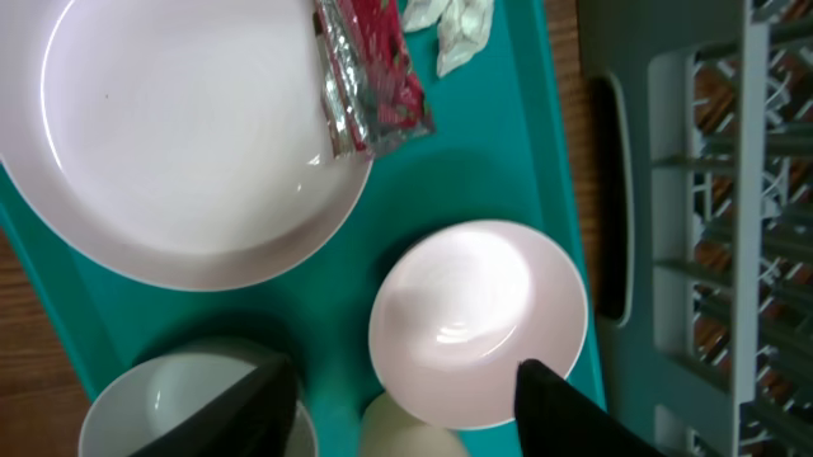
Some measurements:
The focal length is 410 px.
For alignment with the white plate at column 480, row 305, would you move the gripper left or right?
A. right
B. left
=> A. right
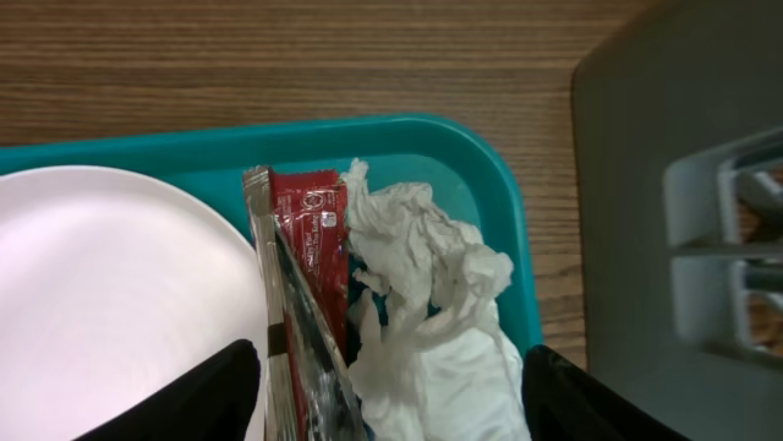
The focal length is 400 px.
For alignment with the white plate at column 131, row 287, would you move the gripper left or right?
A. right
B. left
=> B. left
